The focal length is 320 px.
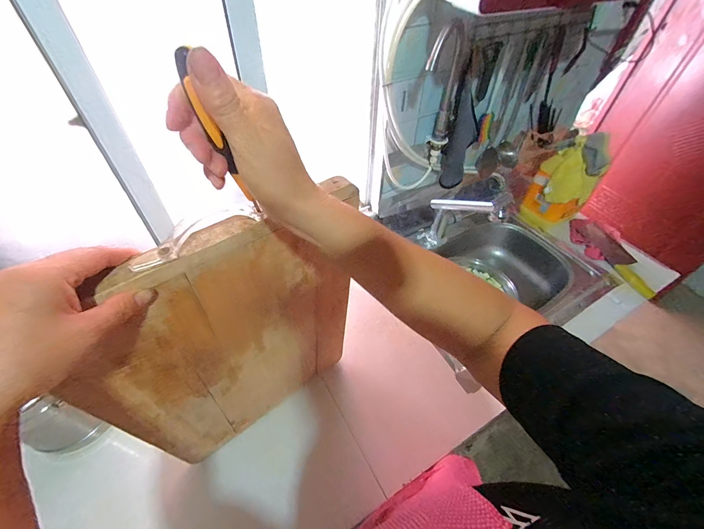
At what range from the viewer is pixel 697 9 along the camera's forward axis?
66.22 inches

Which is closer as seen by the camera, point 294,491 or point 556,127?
point 294,491

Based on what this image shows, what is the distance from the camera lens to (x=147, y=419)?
37.7 cm

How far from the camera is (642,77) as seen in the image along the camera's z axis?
196.1 cm

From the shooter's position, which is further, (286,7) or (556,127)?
(556,127)

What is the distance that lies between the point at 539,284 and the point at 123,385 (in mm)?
1144

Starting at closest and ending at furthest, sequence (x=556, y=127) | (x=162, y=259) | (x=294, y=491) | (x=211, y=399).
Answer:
(x=162, y=259)
(x=211, y=399)
(x=294, y=491)
(x=556, y=127)

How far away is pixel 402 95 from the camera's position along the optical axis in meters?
0.75

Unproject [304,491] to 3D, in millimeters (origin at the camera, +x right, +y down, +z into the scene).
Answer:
(-89, 422, 591)

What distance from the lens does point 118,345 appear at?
0.900 feet

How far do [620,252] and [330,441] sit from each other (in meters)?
1.07

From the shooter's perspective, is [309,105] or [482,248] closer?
[309,105]

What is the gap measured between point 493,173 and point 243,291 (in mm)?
1118

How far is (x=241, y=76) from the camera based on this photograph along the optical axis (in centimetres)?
59.4

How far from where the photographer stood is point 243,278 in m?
0.34

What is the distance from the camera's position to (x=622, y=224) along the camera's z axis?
1.93m

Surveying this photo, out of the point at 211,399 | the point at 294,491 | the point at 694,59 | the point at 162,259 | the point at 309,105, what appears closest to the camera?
the point at 162,259

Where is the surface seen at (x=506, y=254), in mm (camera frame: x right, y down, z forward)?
(547, -35, 1125)

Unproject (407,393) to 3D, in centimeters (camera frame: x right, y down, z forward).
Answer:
(13.1, 30.3, 74.3)

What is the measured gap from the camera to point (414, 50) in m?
0.70

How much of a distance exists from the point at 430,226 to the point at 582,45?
2.343ft

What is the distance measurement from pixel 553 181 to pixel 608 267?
31.7cm

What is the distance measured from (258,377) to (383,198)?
637 millimetres
